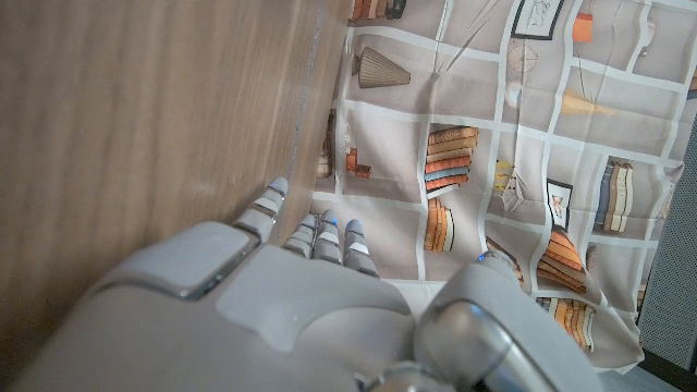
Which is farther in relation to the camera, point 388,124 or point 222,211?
point 388,124

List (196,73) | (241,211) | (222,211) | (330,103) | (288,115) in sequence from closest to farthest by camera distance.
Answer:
1. (196,73)
2. (222,211)
3. (241,211)
4. (288,115)
5. (330,103)

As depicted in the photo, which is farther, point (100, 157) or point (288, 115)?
point (288, 115)

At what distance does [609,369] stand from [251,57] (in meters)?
0.979

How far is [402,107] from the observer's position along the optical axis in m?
0.550

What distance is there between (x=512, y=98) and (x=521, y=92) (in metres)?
0.024

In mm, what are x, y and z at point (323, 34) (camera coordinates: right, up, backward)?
(-36, 198, -305)

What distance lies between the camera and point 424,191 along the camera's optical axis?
0.556 meters

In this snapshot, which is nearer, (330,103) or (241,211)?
(241,211)

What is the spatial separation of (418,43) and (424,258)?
450 millimetres

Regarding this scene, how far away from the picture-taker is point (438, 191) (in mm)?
569

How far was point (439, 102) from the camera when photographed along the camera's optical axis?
0.544 m

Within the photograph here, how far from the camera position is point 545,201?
0.547m

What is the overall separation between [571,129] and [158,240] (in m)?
0.767

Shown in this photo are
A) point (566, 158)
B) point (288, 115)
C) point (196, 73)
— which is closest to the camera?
point (196, 73)

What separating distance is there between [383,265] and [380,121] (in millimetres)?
302

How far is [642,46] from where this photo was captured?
0.553 metres

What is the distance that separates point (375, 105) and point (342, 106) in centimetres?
7.3

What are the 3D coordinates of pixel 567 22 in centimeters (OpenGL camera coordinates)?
(48.5, 38.0, -54.8)

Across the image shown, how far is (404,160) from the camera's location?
0.549m

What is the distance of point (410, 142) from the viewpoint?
555 mm

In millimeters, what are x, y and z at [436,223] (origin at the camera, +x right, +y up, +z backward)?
(192, -41, -560)

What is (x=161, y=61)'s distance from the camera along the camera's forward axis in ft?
0.251
